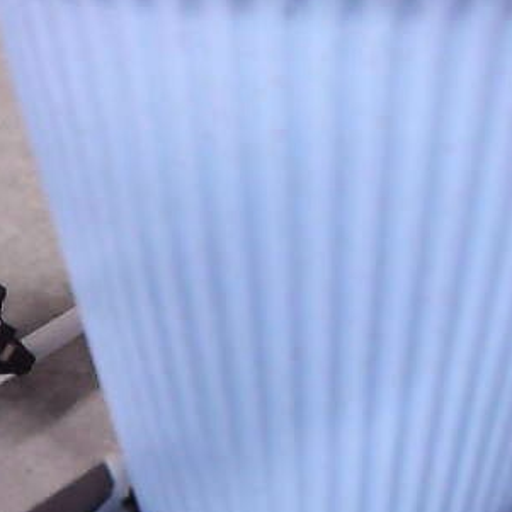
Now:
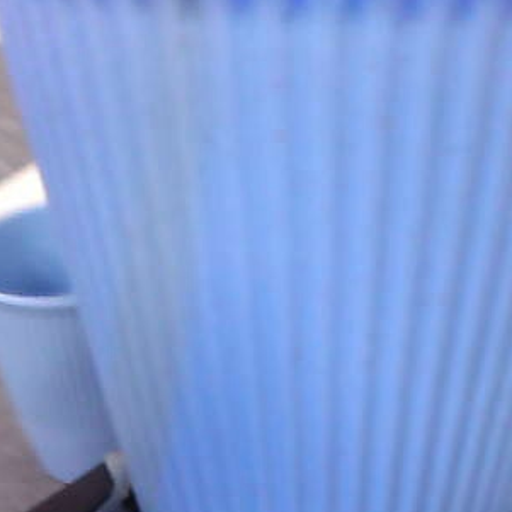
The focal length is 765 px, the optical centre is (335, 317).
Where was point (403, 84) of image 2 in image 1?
moved
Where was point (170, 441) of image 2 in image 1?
moved
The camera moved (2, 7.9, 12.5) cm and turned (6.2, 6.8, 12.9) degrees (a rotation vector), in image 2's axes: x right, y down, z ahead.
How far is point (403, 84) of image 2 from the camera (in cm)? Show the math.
Same point in image 1: it moved, so can't triangulate
Estimated depth ≈ 5.8 cm
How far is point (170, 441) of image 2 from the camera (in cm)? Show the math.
Same point in image 1: it moved, so can't triangulate
Estimated depth ≈ 8.7 cm
